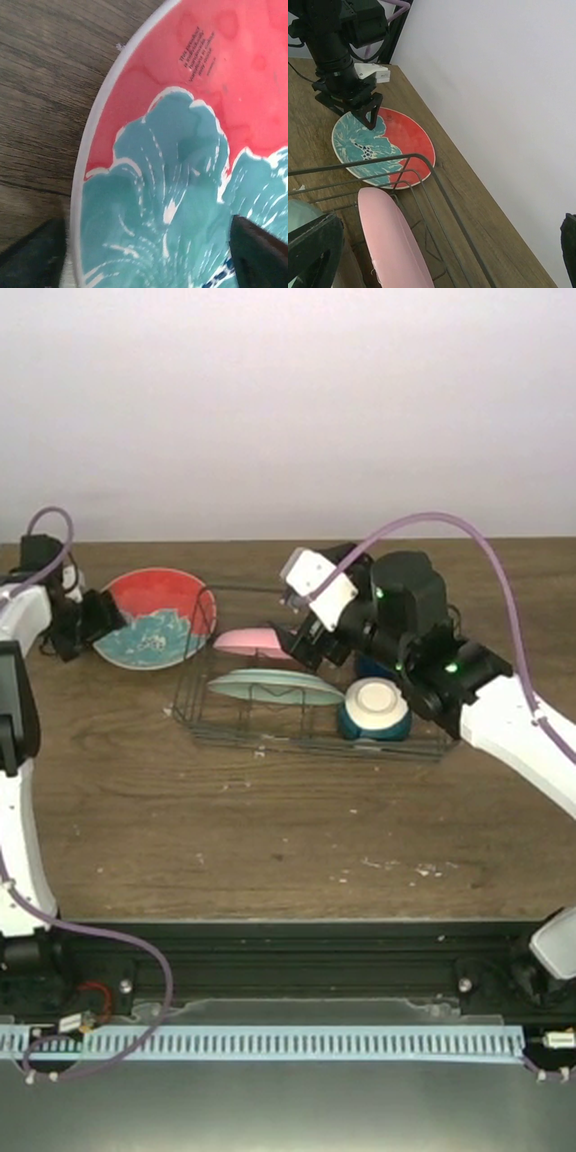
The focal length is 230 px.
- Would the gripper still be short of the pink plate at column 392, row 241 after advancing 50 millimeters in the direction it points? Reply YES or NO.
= YES
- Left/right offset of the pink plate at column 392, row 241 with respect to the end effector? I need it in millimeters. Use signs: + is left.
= +55
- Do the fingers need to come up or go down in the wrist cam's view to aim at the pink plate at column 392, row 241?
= down
